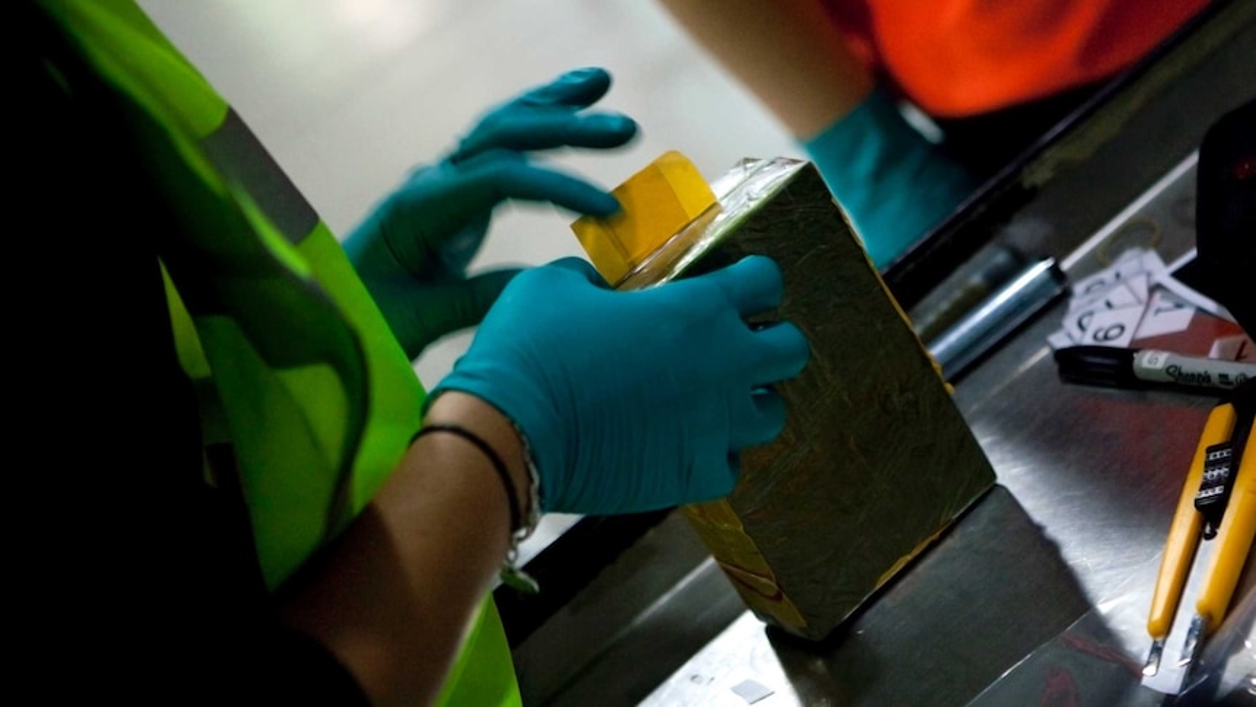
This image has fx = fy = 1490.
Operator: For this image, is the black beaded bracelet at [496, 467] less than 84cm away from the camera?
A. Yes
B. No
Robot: A
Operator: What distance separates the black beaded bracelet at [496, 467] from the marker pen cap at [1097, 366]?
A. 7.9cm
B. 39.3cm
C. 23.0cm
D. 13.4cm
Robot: B
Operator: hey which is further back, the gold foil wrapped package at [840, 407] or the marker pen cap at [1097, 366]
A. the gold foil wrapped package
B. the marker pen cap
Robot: B
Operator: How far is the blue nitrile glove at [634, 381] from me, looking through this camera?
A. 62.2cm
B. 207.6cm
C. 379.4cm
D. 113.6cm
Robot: A
